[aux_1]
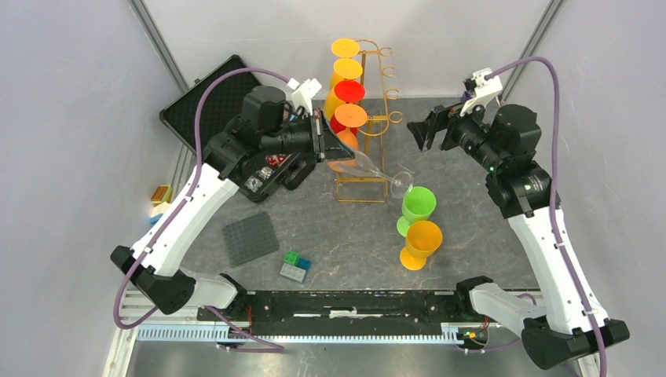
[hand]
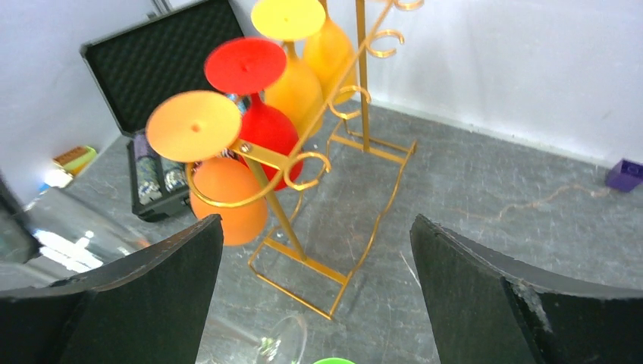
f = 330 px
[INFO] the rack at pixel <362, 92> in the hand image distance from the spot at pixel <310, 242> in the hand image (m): 0.26
